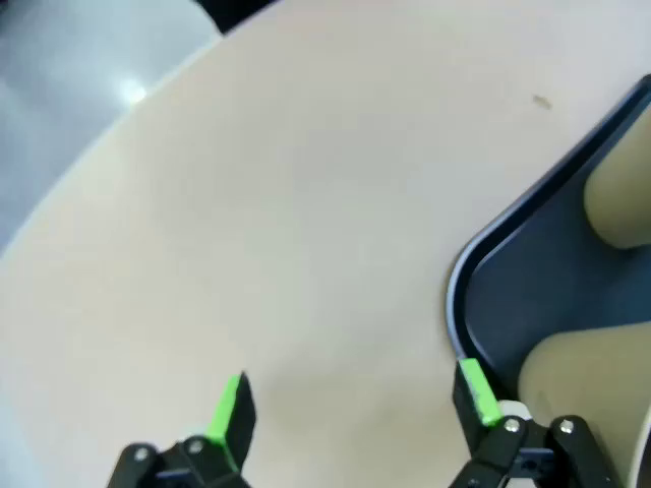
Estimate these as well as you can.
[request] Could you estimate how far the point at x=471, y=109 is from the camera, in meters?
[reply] 0.250 m
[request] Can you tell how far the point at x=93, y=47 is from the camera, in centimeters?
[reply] 156.6 cm
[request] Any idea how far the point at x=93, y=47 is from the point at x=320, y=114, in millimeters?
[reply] 2093 mm
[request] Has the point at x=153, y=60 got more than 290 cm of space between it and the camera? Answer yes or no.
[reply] no
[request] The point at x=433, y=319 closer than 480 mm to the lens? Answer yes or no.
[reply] yes
